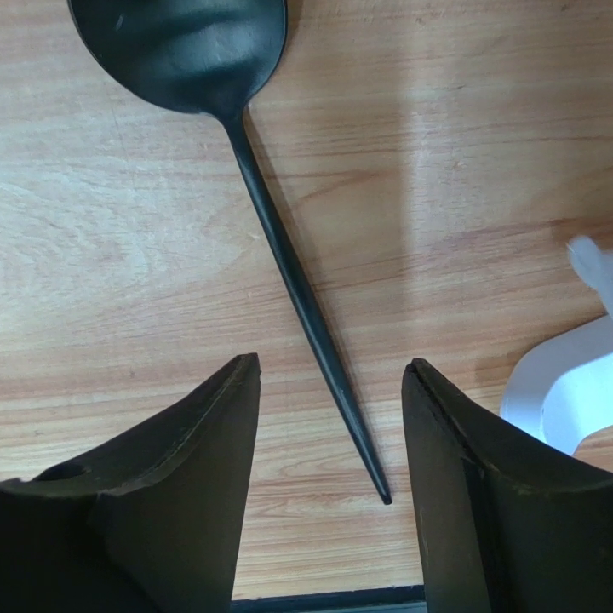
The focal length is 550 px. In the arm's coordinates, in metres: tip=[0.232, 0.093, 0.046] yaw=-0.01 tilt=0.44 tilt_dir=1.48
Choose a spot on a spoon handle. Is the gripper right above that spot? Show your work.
Spoon handle: pixel (297, 283)
Spot straight below the gripper: (325, 313)
Offset right in the picture ≈ -0.008 m
Offset up in the picture ≈ 0.012 m
Picture right, in the arm's axes = (cos(yaw), sin(yaw)) = (cos(-0.01), sin(-0.01)) = (1.000, -0.010)
Picture up, in the arm's axes = (-sin(yaw), cos(yaw)) = (0.010, 1.000)
Move = offset right * picture right + offset up * picture up = -0.008 * (1.000, -0.010) + 0.012 * (0.010, 1.000) = (-0.008, 0.012) m
Goal = tip + move = (0.232, 0.093) + (-0.008, 0.012) = (0.224, 0.105) m
Distance to move = sqrt((-0.008)^2 + 0.012^2) = 0.014 m
Lined up (within 0.02 m)? 0.014 < 0.02, so yes
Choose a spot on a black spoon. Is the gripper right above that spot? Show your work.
Black spoon: pixel (191, 52)
Spot straight below the gripper: (325, 313)
Offset right in the picture ≈ -0.034 m
Offset up in the picture ≈ 0.079 m
Picture right, in the arm's axes = (cos(yaw), sin(yaw)) = (cos(-0.01), sin(-0.01)) = (1.000, -0.010)
Picture up, in the arm's axes = (-sin(yaw), cos(yaw)) = (0.010, 1.000)
Move = offset right * picture right + offset up * picture up = -0.034 * (1.000, -0.010) + 0.079 * (0.010, 1.000) = (-0.033, 0.079) m
Goal = tip + move = (0.232, 0.093) + (-0.033, 0.079) = (0.199, 0.172) m
Distance to move = sqrt((-0.033)^2 + 0.079^2) = 0.086 m
Lined up (within 0.02 m)? 0.086 >= 0.02, so no
